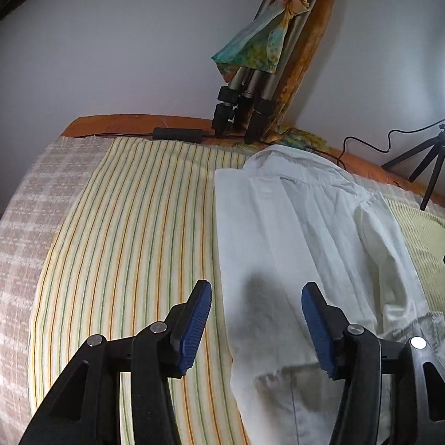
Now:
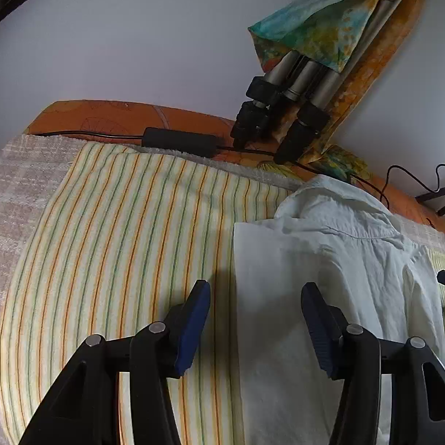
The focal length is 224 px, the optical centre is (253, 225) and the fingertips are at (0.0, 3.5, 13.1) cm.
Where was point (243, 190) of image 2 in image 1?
[221, 157]
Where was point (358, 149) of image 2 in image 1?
[313, 128]
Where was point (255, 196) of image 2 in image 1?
[229, 160]
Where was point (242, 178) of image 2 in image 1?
[220, 150]
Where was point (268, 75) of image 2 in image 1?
[229, 84]
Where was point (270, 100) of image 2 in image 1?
[234, 100]
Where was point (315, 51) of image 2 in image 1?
[256, 63]
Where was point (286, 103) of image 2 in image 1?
[247, 102]
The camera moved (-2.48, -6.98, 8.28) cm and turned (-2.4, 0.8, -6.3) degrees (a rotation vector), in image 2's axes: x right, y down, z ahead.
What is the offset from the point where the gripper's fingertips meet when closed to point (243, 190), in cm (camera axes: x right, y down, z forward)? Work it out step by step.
In image 1: (221, 157)
Lens distortion: too large to triangulate
Estimated depth ≈ 17.2 cm
Right of the camera = (x - centre x) · depth / focal length = (243 - 253) · 17.2 / 224 = -0.8 cm
Down from the camera = (y - centre y) · depth / focal length = (190 - 225) · 17.2 / 224 = -2.7 cm
From the fingertips = (right, down, depth) - fingertips = (-0.8, -2.7, 17.2) - (0.0, 3.5, 13.1) = (-0.8, -6.2, 4.1) cm
If I closed now, would that point be between the fingertips? no
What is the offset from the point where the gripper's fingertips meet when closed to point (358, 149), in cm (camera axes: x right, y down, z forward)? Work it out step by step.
In image 1: (313, 128)
Lens distortion: too large to triangulate
Estimated depth ≈ 28.2 cm
Right of the camera ≈ 15.2 cm
Down from the camera ≈ -10.9 cm
From the fingertips = (right, down, depth) - fingertips = (15.2, -10.9, 28.2) - (0.0, 3.5, 13.1) = (15.2, -14.4, 15.1) cm
If I closed now, would that point be between the fingertips? no
